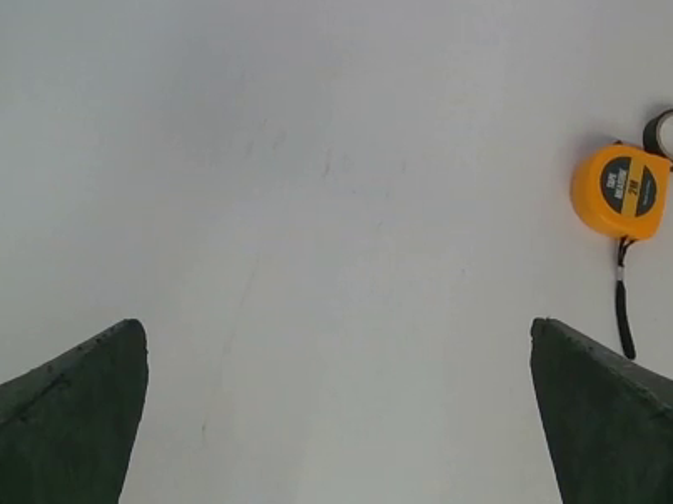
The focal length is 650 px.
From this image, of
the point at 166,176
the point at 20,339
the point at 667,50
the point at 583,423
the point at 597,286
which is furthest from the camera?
the point at 667,50

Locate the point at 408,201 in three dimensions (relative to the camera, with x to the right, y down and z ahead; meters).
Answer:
(0.045, -0.032, 0.406)

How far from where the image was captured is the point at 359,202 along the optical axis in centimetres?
40.1

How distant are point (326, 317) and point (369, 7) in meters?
0.207

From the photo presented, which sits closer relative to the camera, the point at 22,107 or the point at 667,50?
the point at 22,107

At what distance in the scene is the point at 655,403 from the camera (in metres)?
0.093

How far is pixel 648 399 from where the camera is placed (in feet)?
0.309

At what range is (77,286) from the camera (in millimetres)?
365

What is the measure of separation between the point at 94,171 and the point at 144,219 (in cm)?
4.1

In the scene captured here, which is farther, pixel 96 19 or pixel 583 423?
pixel 96 19

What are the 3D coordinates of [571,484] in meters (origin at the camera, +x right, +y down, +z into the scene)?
(0.045, 0.044, 0.122)

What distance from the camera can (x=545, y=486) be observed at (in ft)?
1.266

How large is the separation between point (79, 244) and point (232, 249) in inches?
3.39

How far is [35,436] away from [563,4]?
1.505ft

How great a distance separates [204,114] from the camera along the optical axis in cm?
39.6

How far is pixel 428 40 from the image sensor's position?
430 mm

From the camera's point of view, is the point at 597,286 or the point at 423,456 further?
the point at 597,286

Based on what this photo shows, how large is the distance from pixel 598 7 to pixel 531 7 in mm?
52

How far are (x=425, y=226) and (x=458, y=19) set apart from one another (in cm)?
14.7

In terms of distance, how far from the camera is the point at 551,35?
44.7 centimetres

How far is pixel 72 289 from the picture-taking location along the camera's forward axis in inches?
14.34

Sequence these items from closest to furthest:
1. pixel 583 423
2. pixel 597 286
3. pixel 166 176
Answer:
pixel 583 423 → pixel 166 176 → pixel 597 286

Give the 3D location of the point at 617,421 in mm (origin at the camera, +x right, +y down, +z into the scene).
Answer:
(44, 27, 101)
